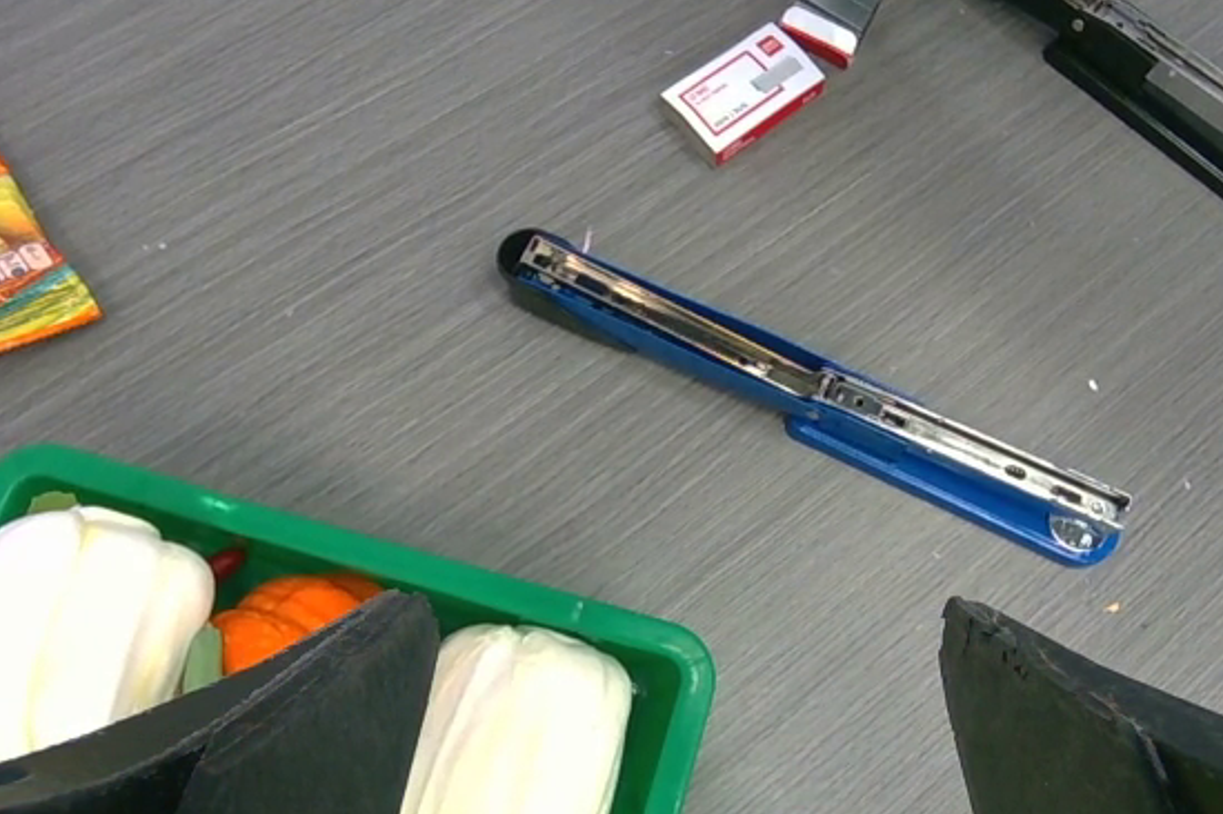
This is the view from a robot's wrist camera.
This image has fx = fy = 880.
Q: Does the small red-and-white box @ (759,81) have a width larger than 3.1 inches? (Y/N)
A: N
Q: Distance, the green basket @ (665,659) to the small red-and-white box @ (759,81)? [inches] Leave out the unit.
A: 10.7
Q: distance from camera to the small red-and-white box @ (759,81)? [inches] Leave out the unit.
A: 15.7
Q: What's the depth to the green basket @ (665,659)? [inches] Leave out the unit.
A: 11.5
